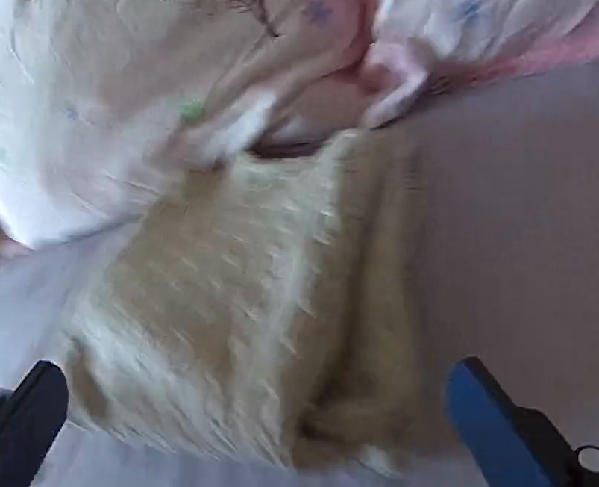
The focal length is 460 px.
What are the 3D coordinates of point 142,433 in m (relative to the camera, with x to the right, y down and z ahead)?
(-0.081, 0.101, 0.218)

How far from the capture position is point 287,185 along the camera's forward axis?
287 millimetres

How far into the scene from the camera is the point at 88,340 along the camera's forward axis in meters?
0.26

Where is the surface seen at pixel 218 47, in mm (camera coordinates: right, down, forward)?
(-58, -145, 314)

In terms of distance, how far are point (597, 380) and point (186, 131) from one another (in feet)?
1.09

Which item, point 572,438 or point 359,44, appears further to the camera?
point 359,44

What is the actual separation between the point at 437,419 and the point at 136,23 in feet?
1.11

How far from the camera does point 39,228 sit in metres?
0.50

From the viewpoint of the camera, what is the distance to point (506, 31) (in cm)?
27.6

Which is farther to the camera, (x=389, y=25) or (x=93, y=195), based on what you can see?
(x=93, y=195)

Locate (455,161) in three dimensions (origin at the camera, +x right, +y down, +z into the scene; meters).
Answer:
(0.107, -0.055, 0.298)

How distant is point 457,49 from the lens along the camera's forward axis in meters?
0.30

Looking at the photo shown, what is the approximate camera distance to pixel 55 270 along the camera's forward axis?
513mm

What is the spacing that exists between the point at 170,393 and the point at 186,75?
9.31 inches

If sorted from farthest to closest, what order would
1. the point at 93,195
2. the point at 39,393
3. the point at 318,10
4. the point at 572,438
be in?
the point at 93,195, the point at 318,10, the point at 572,438, the point at 39,393

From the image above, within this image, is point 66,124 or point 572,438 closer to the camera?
point 572,438

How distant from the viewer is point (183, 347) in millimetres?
217

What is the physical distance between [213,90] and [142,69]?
62 mm

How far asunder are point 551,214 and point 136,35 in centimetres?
31.7

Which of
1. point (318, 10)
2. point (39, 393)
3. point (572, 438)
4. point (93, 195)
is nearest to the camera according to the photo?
point (39, 393)

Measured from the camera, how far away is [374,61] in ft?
1.05

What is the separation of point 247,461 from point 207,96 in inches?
10.29

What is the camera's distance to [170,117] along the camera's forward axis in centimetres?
34.9
